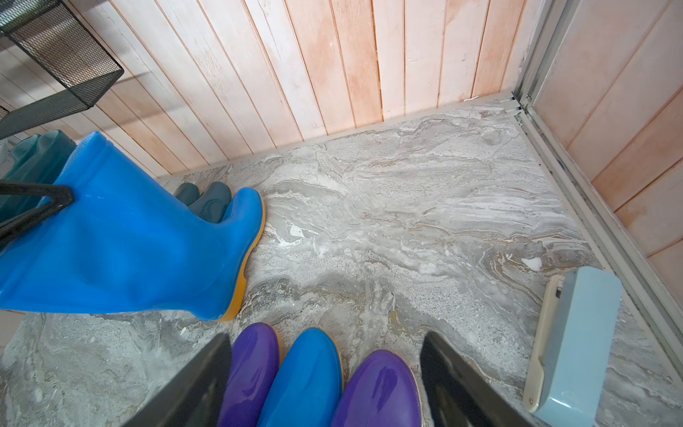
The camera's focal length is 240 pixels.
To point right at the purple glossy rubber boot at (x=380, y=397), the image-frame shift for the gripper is down.
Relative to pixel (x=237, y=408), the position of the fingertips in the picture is higher.
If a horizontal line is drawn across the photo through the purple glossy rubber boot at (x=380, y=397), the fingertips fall above it.
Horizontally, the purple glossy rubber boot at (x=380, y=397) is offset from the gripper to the right.
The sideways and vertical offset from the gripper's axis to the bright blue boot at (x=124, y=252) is 207 millimeters left and 56 millimeters down.
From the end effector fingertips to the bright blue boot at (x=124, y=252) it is 252 millimeters.
